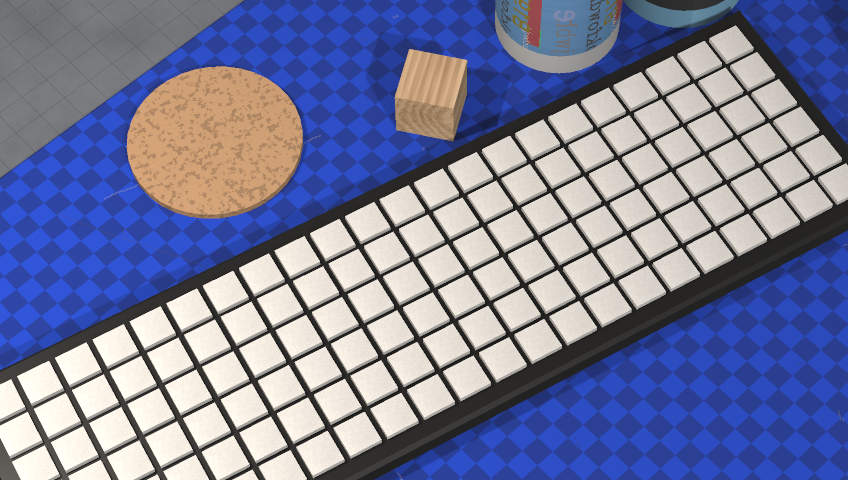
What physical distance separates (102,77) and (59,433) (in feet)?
3.151

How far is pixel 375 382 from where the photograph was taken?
35.09 inches

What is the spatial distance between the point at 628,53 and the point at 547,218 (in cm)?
11.8

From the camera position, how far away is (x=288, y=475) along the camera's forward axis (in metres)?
0.869

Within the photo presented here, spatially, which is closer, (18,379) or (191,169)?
(18,379)

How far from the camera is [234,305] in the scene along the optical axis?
2.999 ft

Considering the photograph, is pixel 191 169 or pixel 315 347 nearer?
pixel 315 347

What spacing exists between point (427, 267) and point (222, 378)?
0.110 m

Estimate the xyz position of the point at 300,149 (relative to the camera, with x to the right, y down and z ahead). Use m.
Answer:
(-0.061, -0.045, 0.970)

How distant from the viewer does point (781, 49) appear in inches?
39.41

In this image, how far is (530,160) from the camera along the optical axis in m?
0.953

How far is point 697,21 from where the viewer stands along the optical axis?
39.56 inches

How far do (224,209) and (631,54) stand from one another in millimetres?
224

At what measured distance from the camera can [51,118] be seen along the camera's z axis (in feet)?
5.847

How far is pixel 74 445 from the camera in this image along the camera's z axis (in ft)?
2.880

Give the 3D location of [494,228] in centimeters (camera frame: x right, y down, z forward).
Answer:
(3.4, -0.5, 93.1)
